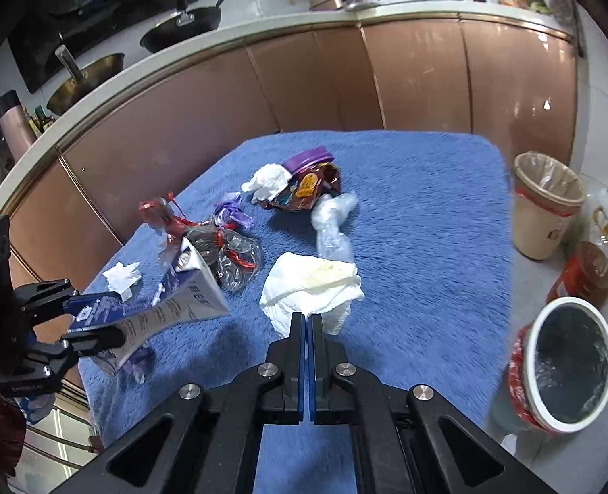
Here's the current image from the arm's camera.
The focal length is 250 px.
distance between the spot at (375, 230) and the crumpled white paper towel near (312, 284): 13 cm.
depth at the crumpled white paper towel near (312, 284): 13 cm.
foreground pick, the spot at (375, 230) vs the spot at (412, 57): The spot at (375, 230).
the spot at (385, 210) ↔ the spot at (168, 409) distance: 25 cm.
